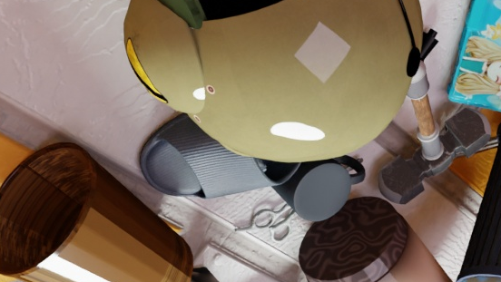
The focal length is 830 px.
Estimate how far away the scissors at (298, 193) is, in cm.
96.6
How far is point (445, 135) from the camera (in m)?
0.854
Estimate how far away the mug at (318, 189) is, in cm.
92.3
